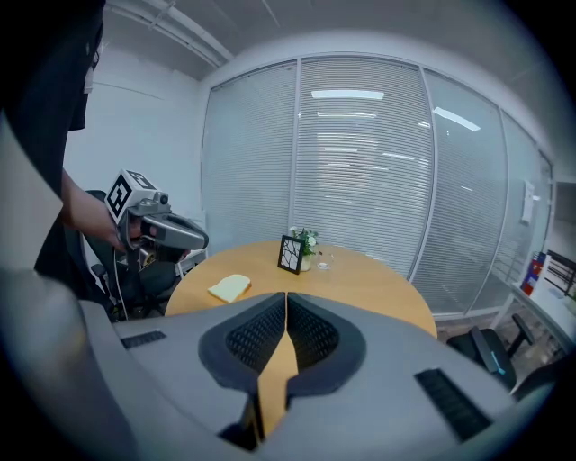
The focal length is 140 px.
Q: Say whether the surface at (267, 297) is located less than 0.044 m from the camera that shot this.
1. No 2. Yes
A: 1. No
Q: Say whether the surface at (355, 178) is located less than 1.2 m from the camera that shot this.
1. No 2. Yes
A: 2. Yes
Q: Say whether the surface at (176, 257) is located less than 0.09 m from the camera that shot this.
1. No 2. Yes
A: 1. No
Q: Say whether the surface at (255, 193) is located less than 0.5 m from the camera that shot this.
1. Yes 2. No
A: 2. No
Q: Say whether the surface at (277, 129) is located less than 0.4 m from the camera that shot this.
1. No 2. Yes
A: 1. No
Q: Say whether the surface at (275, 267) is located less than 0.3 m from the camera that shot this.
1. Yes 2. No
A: 2. No
